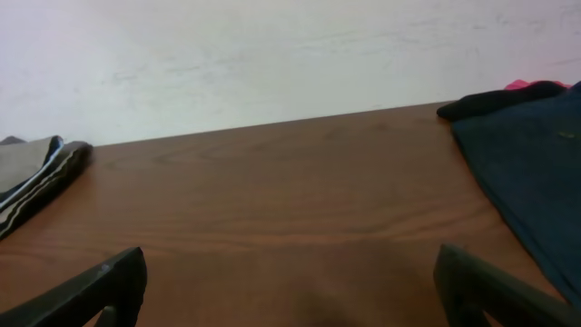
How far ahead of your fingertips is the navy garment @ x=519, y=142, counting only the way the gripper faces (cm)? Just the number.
28.3

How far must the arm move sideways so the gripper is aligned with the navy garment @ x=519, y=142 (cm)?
right: 29.6

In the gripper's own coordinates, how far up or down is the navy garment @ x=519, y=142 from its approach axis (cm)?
down: 6.1

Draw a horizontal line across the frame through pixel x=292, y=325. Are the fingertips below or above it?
above

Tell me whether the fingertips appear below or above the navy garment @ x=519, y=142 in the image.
below

